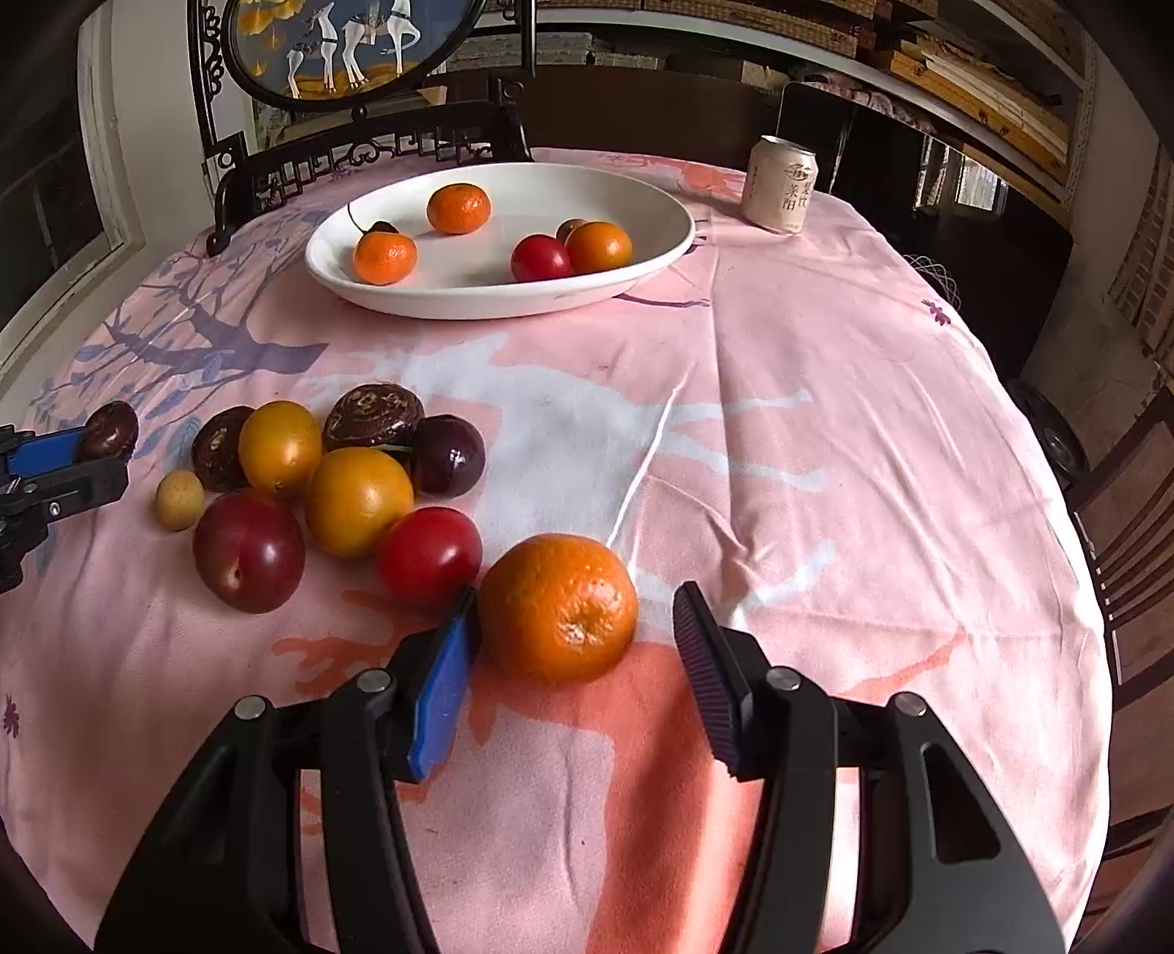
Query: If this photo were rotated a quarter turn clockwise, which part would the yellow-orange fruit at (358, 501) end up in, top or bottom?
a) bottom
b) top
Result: b) top
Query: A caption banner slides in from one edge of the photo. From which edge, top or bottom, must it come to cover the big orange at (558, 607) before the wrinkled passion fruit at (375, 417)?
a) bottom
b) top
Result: a) bottom
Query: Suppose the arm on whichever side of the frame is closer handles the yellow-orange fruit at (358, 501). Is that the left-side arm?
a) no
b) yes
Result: b) yes
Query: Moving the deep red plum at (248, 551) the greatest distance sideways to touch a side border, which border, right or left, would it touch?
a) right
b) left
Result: a) right
